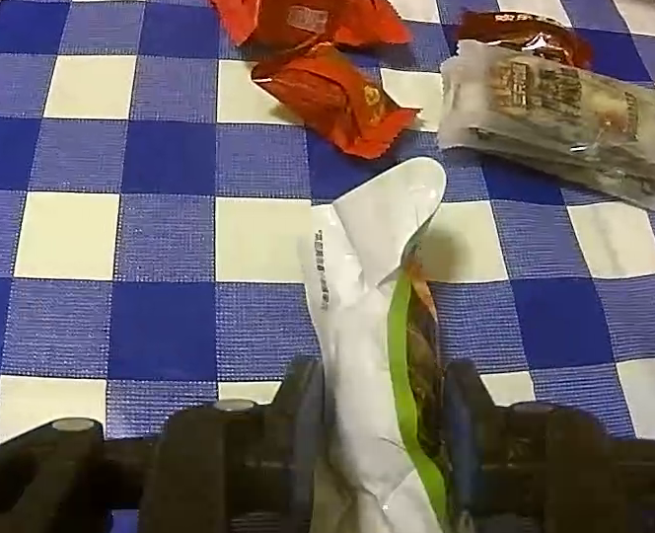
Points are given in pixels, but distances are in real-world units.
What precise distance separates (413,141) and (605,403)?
102mm

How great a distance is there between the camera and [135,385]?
178 millimetres

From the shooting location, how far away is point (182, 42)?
24.1cm

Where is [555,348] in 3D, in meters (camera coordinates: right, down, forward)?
(0.064, 0.024, 0.200)

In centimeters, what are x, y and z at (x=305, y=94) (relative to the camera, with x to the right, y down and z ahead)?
(-0.7, -5.2, 21.7)

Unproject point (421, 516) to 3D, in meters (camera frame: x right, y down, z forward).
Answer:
(0.017, 0.046, 0.129)

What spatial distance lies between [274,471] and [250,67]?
17.1 cm

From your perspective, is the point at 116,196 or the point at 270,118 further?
the point at 270,118

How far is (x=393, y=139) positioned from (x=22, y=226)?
4.43 inches

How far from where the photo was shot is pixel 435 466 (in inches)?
5.25

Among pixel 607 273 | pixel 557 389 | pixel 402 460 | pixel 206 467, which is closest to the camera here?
pixel 206 467

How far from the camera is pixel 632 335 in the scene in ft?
0.67

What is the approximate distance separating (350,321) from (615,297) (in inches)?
3.87

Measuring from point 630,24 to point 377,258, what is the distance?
0.19m

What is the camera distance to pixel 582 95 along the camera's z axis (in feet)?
0.73

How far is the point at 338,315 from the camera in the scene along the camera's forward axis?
158 millimetres

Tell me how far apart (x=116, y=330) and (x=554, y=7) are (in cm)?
21.5

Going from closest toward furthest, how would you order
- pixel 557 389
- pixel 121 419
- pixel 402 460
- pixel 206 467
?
pixel 206 467
pixel 402 460
pixel 121 419
pixel 557 389

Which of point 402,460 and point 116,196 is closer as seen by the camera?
point 402,460

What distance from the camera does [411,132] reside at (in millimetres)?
234

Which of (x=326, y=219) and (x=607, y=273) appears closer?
(x=326, y=219)

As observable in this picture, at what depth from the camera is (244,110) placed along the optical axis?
0.752 ft

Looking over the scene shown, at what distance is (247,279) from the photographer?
0.650 feet
